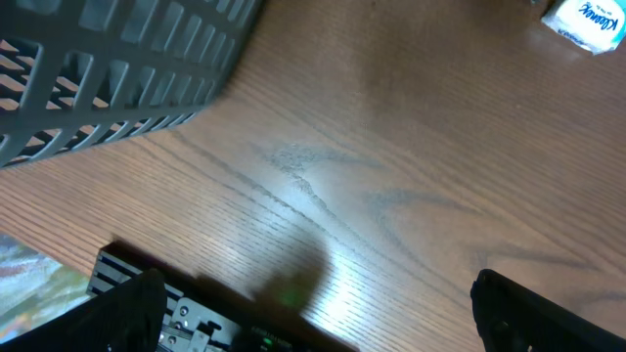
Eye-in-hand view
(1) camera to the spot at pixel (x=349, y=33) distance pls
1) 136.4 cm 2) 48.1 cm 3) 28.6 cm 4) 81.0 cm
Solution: 3
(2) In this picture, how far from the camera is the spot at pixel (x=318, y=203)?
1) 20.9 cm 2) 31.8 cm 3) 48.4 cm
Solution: 2
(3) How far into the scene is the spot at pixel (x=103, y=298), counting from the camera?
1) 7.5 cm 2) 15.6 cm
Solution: 1
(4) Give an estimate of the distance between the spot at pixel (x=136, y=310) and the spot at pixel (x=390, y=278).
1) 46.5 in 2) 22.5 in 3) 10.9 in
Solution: 3
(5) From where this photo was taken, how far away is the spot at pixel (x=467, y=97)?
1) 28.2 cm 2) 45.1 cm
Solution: 1
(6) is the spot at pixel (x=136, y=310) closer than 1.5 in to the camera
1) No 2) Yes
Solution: 1
